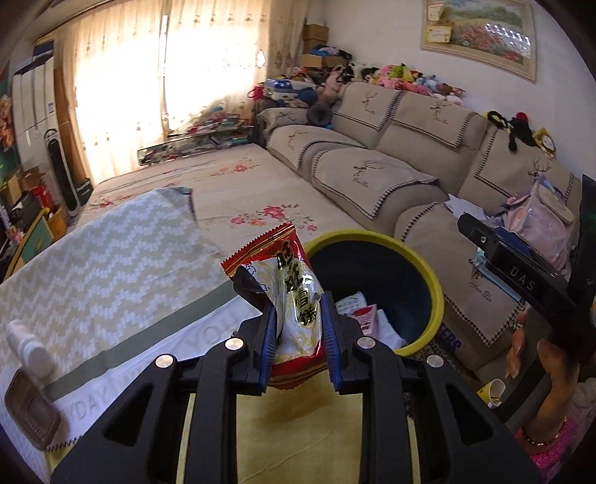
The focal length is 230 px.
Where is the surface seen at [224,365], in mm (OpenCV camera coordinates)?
(-23, 38, 63)

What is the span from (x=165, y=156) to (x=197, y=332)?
7.889 ft

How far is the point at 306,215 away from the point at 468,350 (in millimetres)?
1075

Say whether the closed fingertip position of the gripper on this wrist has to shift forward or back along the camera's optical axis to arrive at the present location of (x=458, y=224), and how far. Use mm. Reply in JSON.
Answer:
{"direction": "forward", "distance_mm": 35}

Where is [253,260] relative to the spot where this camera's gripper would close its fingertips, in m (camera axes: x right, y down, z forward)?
(-0.025, -0.026, 0.002)

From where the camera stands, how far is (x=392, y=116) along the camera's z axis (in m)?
1.441

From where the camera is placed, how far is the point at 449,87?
42.77 inches

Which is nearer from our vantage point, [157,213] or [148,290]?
[148,290]

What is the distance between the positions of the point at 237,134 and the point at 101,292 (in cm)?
240.7

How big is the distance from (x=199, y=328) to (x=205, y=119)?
2.672 meters

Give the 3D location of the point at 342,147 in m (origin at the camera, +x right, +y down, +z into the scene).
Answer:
(0.322, -0.673, 1.456)

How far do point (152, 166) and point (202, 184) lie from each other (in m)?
0.892

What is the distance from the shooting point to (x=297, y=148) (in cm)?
156.0

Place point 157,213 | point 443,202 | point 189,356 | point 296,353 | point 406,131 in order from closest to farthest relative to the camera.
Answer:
point 296,353 < point 189,356 < point 157,213 < point 443,202 < point 406,131

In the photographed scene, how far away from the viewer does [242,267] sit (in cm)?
12.4

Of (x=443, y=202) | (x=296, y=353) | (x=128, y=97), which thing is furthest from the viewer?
(x=128, y=97)

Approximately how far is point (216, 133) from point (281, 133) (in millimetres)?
842

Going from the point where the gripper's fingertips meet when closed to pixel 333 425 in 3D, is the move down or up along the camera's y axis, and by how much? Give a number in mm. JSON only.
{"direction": "down", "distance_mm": 107}

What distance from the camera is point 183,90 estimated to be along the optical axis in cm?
185.6

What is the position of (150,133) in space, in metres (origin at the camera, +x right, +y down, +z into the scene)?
(-1.630, -1.253, 1.960)

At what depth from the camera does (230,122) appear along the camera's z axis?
2.191 m

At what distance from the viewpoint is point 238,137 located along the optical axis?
2222 mm

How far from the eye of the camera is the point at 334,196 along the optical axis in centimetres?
132.3

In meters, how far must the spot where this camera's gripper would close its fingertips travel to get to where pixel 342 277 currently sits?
0.297

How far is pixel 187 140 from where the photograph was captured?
203.0 cm

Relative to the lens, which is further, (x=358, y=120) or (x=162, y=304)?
(x=358, y=120)

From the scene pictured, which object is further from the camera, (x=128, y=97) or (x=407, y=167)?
(x=128, y=97)
